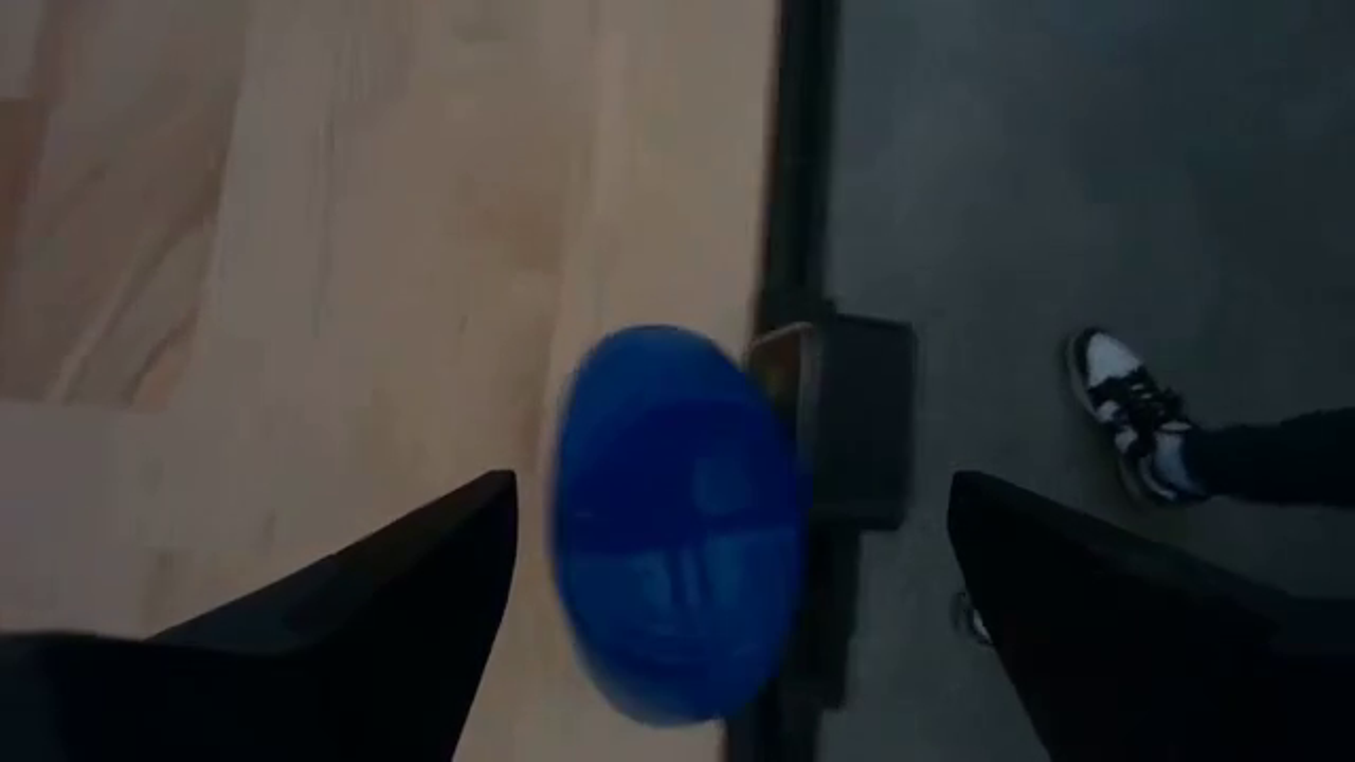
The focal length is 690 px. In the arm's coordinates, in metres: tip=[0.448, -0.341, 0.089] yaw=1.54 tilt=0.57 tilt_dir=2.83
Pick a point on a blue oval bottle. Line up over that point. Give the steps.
Blue oval bottle: at (680, 519)
Spot straight below the gripper: (744, 506)
Offset right in the picture ≈ -0.011 m
Offset up in the picture ≈ -0.001 m
Picture right, in the arm's axes = (cos(yaw), sin(yaw)) = (cos(1.54), sin(1.54)) = (0.031, 1.000)
Picture up, in the arm's axes = (-sin(yaw), cos(yaw)) = (-1.000, 0.031)
Move = offset right × picture right + offset up × picture up = -0.011 × (0.031, 1.000) + (-0.001) × (-1.000, 0.031) = (0.001, -0.011) m
Goal = tip + move = (0.448, -0.341) + (0.001, -0.011) = (0.449, -0.352) m
Length of the move = √(0.001² + (-0.011)²) = 0.011 m
Lined up before the move (within 0.02 m)? 0.011 < 0.02, so yes
